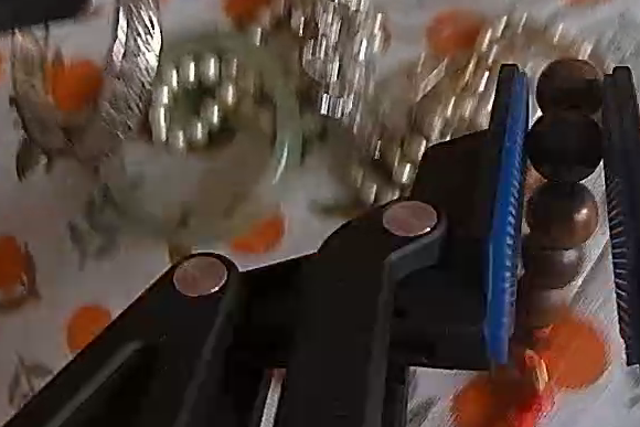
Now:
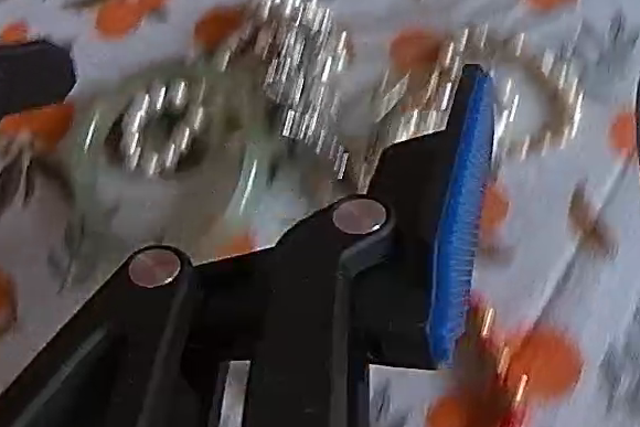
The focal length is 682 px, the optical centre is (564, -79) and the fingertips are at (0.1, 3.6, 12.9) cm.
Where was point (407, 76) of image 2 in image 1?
[446, 61]
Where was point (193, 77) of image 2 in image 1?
[225, 53]
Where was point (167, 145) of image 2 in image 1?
[195, 119]
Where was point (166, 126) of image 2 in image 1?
[194, 100]
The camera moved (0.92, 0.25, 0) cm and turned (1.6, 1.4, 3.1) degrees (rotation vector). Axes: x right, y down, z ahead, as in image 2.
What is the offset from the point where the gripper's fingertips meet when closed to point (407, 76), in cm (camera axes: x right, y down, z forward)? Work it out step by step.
Match in image 1: (446, 61)
Lens distortion: too large to triangulate
Depth ~ 21.2 cm
Right of the camera ~ -5.1 cm
Down from the camera ~ 5.0 cm
Offset = (right, down, depth) - fingertips = (-5.1, 5.0, 21.2) - (0.1, 3.6, 12.9) = (-5.2, 1.4, 8.3) cm
Is that point where the fingertips would close? no
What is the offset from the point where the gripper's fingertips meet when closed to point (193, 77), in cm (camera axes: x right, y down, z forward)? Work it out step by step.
Match in image 1: (225, 53)
Lens distortion: too large to triangulate
Depth ~ 19.3 cm
Right of the camera ~ -12.0 cm
Down from the camera ~ 5.1 cm
Offset = (right, down, depth) - fingertips = (-12.0, 5.1, 19.3) - (0.1, 3.6, 12.9) = (-12.1, 1.5, 6.4) cm
Is that point where the fingertips would close? no
